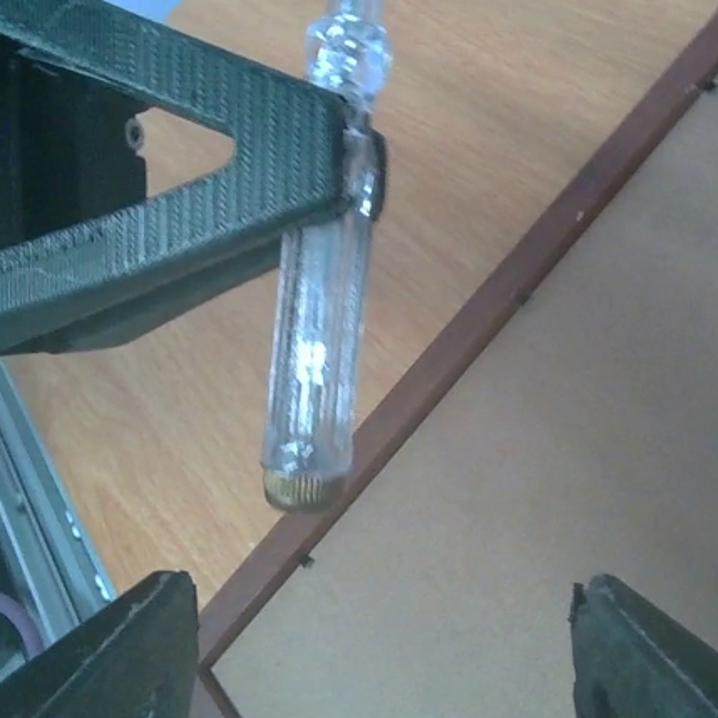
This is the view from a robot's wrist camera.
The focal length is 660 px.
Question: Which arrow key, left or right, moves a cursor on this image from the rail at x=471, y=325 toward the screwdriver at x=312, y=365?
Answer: left

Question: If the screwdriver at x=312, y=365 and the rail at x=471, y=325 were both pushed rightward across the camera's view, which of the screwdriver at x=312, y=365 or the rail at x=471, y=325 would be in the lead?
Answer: the rail

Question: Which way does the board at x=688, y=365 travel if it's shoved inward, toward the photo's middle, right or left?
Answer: left

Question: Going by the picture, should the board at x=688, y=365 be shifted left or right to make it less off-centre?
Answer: left

